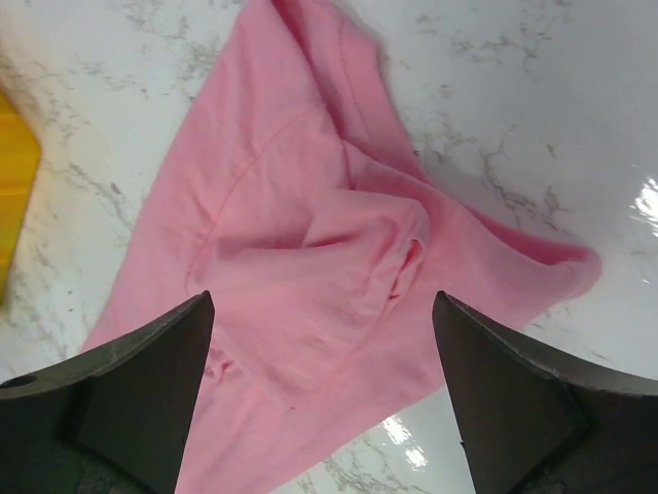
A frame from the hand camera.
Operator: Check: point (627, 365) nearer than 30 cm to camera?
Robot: Yes.
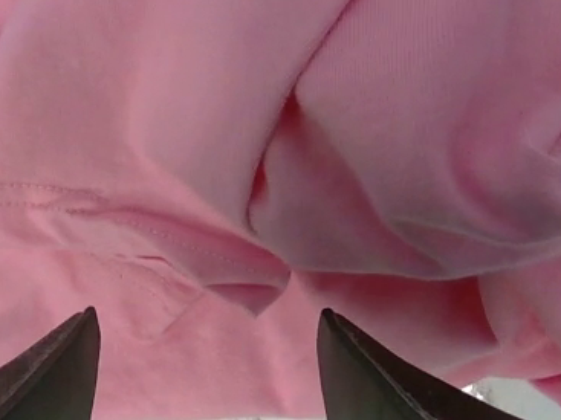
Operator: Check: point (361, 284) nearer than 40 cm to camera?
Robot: Yes.
